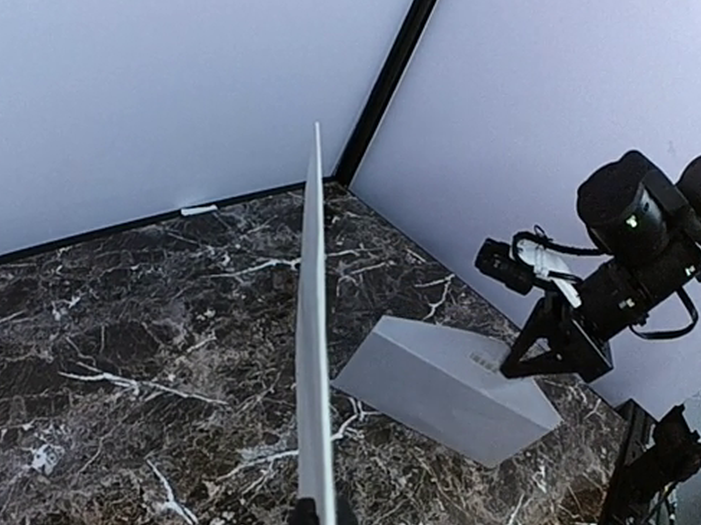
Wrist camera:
Q1. Let me know the depth of the point at (387,75). Measure in inches. Return JSON.
A1. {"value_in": 35.5}

Q2. the point at (33,262) vs the point at (327,64), which is further away
Return JSON.
A2. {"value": "point at (327,64)"}

Q3. the point at (239,345) or the point at (477,400) nearer to camera
Return JSON.
A3. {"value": "point at (477,400)"}

Q4. What's the distance from my viewpoint to the point at (219,391), in inches? Return JSON.
A4. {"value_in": 18.9}

Q5. How far back from the lens is the point at (657,147), in inches? Return JSON.
A5. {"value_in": 26.5}

